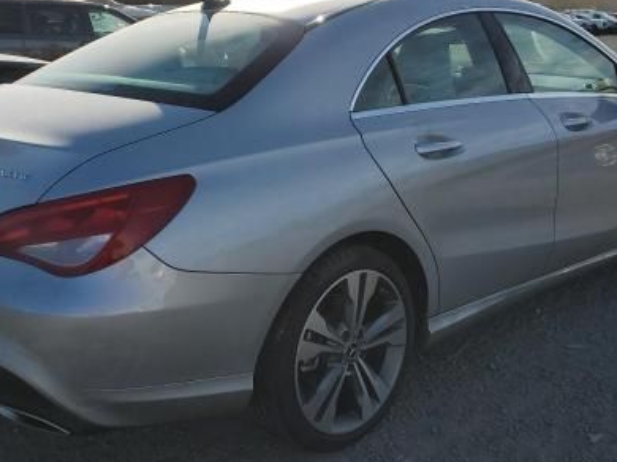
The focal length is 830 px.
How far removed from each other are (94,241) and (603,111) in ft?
8.74

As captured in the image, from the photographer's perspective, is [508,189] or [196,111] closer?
[196,111]

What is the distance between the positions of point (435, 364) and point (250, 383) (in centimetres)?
125

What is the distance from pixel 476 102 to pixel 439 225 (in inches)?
24.0

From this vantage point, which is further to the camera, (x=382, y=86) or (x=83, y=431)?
(x=382, y=86)

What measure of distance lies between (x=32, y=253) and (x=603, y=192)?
2700 mm

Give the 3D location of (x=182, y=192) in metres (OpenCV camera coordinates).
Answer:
(-0.36, -0.11, 2.38)

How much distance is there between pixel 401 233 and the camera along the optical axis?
2919mm

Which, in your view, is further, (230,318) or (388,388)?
(388,388)

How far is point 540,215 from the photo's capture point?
3.54 metres

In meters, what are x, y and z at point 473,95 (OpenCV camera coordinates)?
(0.68, -0.55, 3.37)

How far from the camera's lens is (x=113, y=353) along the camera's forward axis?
2329 millimetres

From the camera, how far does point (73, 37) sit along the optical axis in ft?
35.2

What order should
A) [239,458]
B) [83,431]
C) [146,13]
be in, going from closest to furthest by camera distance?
[83,431]
[239,458]
[146,13]

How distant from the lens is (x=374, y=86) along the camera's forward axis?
2989 mm

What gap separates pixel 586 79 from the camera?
401cm

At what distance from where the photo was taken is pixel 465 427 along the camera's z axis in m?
3.09

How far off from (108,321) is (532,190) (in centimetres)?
194

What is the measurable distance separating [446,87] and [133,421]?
175 centimetres

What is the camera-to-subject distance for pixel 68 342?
90.0 inches

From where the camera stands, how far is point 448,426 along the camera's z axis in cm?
311

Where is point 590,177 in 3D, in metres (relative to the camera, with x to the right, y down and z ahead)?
(1.31, -0.25, 3.80)

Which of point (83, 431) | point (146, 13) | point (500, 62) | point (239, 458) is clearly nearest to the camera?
point (83, 431)
